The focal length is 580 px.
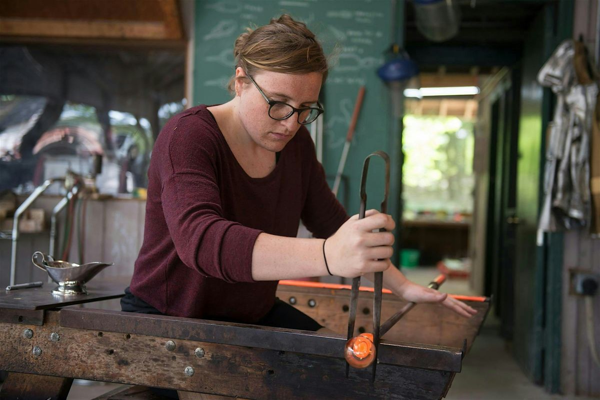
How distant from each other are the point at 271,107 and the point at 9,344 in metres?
0.93

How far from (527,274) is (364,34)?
2.19 meters

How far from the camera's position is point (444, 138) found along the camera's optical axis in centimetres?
1261

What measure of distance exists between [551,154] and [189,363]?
3.12m

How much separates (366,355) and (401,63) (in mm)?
3141

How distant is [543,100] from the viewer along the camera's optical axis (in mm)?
4023

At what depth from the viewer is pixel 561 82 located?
366 cm

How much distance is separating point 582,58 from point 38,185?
3.97m

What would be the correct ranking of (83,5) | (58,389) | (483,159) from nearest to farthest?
1. (58,389)
2. (83,5)
3. (483,159)

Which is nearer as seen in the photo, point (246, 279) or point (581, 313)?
point (246, 279)

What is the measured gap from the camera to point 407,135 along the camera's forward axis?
12.8 metres

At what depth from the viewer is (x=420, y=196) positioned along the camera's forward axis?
1274 cm

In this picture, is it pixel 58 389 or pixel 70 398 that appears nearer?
pixel 58 389

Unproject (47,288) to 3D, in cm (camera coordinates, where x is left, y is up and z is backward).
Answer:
(87, -30, -197)

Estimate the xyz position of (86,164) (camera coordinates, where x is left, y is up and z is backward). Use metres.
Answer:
(1.66, 0.28, -4.48)

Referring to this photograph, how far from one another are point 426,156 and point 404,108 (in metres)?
8.75

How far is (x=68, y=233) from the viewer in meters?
4.00

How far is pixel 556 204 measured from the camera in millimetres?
3641

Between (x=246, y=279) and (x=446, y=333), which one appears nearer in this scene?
(x=246, y=279)

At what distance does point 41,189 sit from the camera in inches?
145

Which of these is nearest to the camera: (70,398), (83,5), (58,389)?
(58,389)

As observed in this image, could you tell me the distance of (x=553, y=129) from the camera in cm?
373

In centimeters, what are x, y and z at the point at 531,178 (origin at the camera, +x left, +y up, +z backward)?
(-175, 17, -435)
